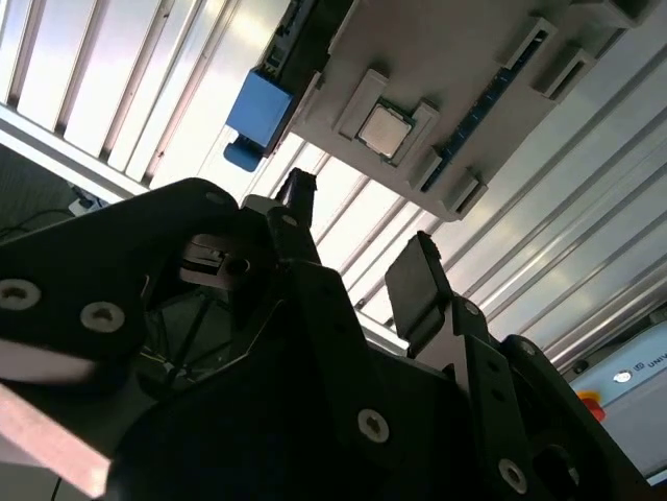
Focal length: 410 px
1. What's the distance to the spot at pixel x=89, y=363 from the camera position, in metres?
Close to 0.060 metres.
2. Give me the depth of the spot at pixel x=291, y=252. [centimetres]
10.5 centimetres.
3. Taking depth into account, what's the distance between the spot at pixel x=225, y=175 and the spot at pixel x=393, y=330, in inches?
The distance is about 9.3 inches.
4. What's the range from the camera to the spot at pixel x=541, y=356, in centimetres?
About 12.0 centimetres from the camera.
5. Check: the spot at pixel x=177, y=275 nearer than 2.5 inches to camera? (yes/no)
no
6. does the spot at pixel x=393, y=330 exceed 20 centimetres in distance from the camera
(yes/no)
yes
